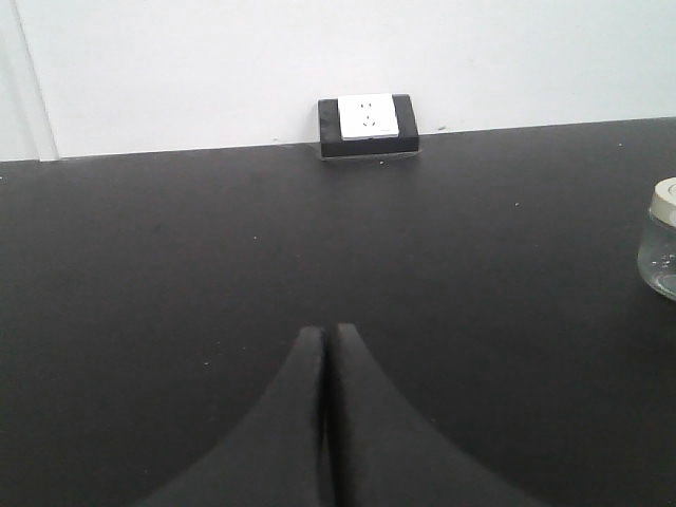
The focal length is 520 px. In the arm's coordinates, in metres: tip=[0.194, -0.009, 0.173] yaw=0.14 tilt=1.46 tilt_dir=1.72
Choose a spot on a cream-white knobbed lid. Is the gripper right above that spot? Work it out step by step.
Cream-white knobbed lid: at (660, 195)
Where the gripper would land: below the image
Offset right in the image ≈ 0.241 m
Offset up in the image ≈ 0.256 m
Image right, in the arm's axes = (cos(yaw), sin(yaw)) = (cos(0.14), sin(0.14)) = (0.990, 0.140)
Image up, in the arm's axes = (-sin(yaw), cos(yaw)) = (-0.140, 0.990)
Move = offset right × image right + offset up × image up = 0.241 × (0.990, 0.140) + 0.256 × (-0.140, 0.990) = (0.203, 0.287) m
New position = tip + move = (0.194, -0.009) + (0.203, 0.287) = (0.397, 0.278) m
Distance to move = √(0.203² + 0.287²) = 0.352 m
Lined up (within 0.02 m)? 0.352 ≥ 0.02, so no
